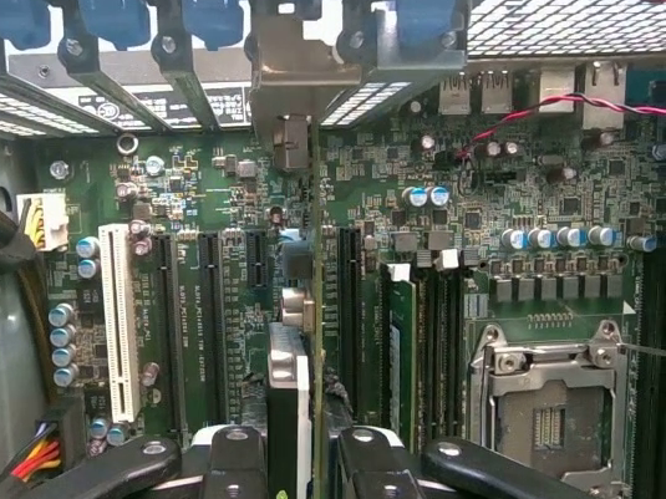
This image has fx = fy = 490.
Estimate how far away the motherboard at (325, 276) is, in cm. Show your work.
True span ~ 26.7 cm
Endpoints: (68, 249), (641, 311)
Span in pixels = sqrt((641 - 68)**2 + (311 - 249)**2) = 576 px
Depth = focal length * true span / span in pixels = 490 * 26.7 / 576 = 22.7 cm
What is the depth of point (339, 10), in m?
0.11
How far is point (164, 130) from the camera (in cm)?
20.4
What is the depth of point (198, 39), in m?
0.11
